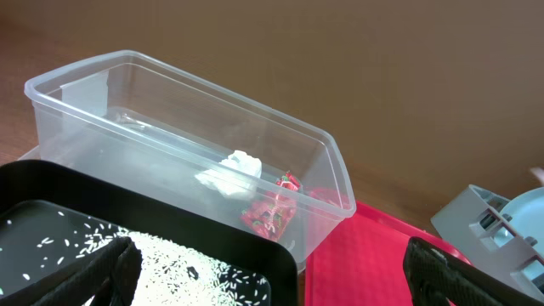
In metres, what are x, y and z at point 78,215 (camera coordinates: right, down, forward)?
(-0.185, 0.059, 0.260)

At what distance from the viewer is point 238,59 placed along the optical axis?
1.814 feet

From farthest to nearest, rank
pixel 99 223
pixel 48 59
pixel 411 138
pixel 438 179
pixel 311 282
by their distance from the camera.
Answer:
pixel 438 179 → pixel 411 138 → pixel 48 59 → pixel 311 282 → pixel 99 223

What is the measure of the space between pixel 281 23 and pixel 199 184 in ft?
1.280

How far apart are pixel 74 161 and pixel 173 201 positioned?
0.322 feet

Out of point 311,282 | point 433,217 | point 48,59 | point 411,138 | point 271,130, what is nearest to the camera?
point 311,282

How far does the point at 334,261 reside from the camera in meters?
0.347

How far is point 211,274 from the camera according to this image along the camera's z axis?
10.41 inches

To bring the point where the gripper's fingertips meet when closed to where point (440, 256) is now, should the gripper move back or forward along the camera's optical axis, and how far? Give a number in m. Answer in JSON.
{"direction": "back", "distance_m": 0.019}

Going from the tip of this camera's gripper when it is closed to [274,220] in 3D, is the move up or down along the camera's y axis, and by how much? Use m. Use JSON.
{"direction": "down", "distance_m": 0.031}

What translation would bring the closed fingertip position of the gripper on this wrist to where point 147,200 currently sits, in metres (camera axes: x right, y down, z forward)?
(-0.117, 0.010, 0.162)

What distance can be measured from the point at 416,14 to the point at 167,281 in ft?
1.887

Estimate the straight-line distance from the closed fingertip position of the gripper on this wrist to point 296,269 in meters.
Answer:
0.179

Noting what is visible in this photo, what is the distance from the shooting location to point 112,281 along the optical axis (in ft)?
0.264

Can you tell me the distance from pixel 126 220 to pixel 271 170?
23.2cm

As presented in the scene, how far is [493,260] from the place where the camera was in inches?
16.53

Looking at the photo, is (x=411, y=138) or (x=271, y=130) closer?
(x=271, y=130)

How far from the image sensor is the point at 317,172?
38.8 centimetres

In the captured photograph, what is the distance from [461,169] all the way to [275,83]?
1.598ft

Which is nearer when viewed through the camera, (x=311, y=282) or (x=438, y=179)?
(x=311, y=282)

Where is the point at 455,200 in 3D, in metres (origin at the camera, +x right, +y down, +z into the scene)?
(0.345, 0.088, 0.517)

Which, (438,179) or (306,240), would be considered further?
(438,179)

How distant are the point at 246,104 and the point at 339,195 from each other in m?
0.189

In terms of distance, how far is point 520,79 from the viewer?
1.796 feet

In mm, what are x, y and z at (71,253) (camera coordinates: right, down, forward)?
(-169, 84, 230)

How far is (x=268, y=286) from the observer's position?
11.03 inches

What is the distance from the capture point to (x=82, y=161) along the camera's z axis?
10.00 inches
